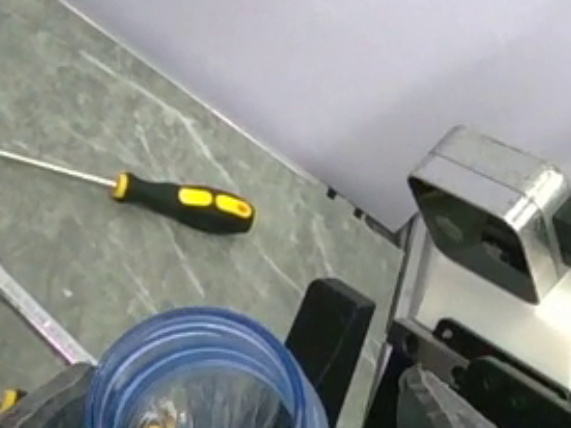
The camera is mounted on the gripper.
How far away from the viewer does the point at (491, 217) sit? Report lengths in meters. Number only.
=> 0.241
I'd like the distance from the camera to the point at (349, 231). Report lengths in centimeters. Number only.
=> 74.8
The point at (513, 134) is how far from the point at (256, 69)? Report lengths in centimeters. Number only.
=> 22.4
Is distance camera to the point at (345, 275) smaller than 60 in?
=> yes
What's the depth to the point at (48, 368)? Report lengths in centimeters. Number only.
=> 49.1
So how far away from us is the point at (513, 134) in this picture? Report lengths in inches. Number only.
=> 29.7
